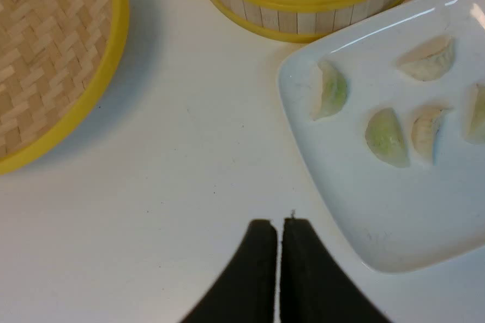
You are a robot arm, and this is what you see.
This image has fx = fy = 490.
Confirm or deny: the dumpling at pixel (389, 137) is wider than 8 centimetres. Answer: nope
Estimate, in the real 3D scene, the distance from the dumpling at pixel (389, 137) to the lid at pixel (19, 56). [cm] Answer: 37.7 centimetres
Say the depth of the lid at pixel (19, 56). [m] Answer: 0.505 metres
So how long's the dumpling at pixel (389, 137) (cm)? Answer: 5.2 centimetres
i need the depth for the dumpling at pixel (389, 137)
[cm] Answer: 45.3 centimetres
